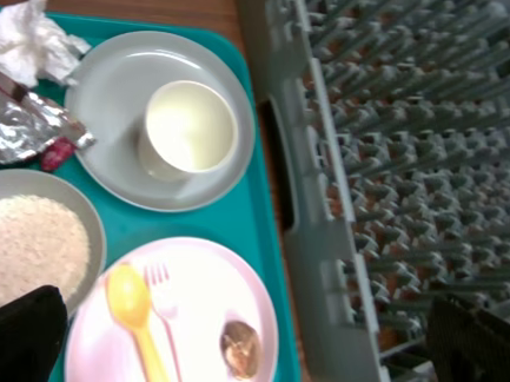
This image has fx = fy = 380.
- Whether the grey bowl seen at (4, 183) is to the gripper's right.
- No.
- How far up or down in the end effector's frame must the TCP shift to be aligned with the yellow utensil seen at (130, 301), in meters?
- Down: 0.17 meters.
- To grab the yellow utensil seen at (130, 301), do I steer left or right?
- Left.
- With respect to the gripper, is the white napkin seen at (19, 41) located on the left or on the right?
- Left.
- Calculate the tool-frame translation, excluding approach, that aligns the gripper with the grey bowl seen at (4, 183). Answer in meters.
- Left: 0.19 meters, then down: 0.06 meters.
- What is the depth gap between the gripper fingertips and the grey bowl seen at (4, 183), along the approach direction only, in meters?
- Roughly 0.19 meters.
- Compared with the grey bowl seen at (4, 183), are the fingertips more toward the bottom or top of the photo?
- Bottom.
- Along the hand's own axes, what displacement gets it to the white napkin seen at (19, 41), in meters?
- Left: 0.19 meters, then up: 0.03 meters, then forward: 0.26 meters.
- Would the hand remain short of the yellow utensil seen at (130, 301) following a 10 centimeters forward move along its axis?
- Yes.
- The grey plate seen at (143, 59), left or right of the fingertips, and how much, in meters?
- Left: 0.11 meters.
